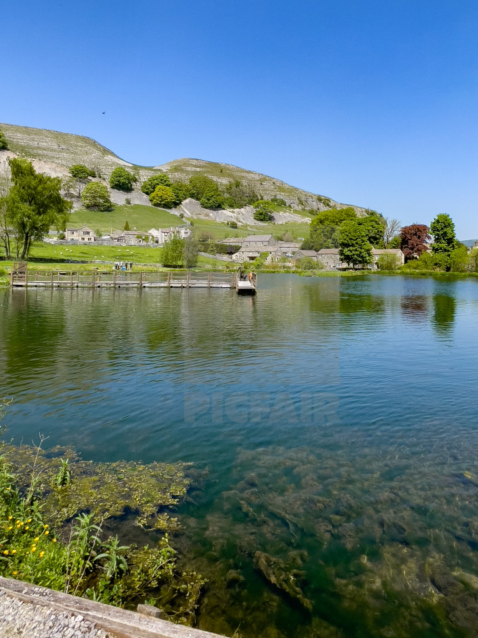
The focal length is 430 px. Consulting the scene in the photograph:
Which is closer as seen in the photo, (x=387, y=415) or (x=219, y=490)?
(x=219, y=490)

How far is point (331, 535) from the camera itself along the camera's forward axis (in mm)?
7745

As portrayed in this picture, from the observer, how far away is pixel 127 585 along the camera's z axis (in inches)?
255

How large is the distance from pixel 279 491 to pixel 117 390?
8.29 metres

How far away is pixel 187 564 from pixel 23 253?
255 ft

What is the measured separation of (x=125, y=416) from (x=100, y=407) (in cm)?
124

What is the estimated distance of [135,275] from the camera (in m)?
66.6

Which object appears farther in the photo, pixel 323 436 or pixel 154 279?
pixel 154 279

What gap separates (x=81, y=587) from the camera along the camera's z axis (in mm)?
6298

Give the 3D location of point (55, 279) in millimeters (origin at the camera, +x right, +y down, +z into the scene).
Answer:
(-24201, -5263, 58784)

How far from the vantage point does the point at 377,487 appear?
914 cm

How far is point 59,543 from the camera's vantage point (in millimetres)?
6976

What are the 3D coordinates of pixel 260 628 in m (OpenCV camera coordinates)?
(0.30, 3.99, 5.86)

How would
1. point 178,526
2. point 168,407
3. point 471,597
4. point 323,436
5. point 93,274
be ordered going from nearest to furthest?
point 471,597, point 178,526, point 323,436, point 168,407, point 93,274

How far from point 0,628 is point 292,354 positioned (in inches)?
703

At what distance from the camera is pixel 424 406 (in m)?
13.8

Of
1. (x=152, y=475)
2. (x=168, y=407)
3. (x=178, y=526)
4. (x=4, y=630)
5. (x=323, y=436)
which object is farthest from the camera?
(x=168, y=407)

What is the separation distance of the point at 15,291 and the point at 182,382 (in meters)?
40.8

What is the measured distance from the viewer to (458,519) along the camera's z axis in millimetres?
8013

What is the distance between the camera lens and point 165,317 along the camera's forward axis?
110ft

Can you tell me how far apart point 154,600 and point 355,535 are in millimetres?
3518

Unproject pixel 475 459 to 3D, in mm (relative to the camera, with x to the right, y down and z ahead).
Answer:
(5636, 3331, 10267)

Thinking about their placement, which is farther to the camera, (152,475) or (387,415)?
(387,415)
